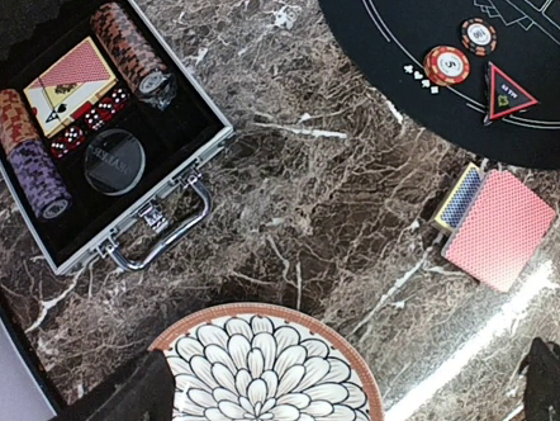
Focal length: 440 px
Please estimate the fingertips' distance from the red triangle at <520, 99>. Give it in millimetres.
Measured at the fingertips, my distance to the red triangle at <520, 99> is 380 millimetres.
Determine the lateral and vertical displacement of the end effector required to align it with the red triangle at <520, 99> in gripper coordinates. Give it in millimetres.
To line the gripper up with the red triangle at <520, 99> in its own frame, it should move 179 millimetres to the right and 37 millimetres down.
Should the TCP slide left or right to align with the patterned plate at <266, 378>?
From the hand's current position, the patterned plate at <266, 378> is to the left.
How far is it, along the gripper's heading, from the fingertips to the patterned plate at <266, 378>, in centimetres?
Along where the gripper points, the separation between its tips and the patterned plate at <266, 378> is 15.2 centimetres.
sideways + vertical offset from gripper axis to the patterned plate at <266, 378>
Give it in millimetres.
To center the patterned plate at <266, 378> on the tool axis, the gripper moves 62 millimetres to the left and 217 millimetres down.
